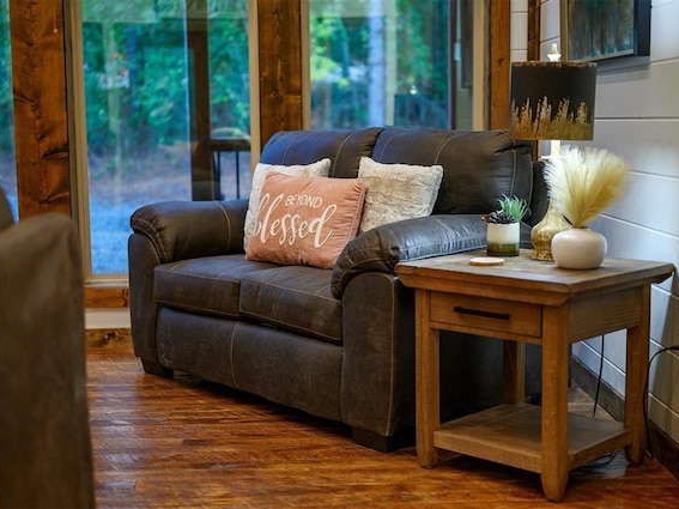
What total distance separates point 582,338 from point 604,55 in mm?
1126

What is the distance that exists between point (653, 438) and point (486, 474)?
0.52 metres

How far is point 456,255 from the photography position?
320cm

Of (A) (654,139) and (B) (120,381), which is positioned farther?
(B) (120,381)

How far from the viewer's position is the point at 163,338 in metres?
4.03

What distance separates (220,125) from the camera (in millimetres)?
4846

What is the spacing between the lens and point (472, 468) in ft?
10.0

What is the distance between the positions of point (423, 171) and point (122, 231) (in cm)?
188

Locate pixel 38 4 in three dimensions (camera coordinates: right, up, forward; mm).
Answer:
(-1307, 1088, 4594)

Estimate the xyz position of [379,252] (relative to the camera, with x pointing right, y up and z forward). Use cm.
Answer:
(11, 1, 308)

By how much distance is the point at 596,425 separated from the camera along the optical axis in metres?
3.11

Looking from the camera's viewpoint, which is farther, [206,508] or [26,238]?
[206,508]

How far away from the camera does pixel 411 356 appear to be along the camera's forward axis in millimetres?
3135

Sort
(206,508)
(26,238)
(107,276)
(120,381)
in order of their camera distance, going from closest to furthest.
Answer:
1. (26,238)
2. (206,508)
3. (120,381)
4. (107,276)

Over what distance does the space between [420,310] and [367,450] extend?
0.51m

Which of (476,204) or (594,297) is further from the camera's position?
(476,204)

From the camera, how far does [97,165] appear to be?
191 inches

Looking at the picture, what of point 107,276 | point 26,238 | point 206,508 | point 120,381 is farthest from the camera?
point 107,276

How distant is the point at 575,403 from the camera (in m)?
3.67

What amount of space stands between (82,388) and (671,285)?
79.2 inches

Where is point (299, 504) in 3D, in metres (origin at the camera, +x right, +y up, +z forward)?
(-0.10, -0.66, 2.78)

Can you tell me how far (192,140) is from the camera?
4846 mm

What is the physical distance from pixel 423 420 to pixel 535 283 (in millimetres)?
589
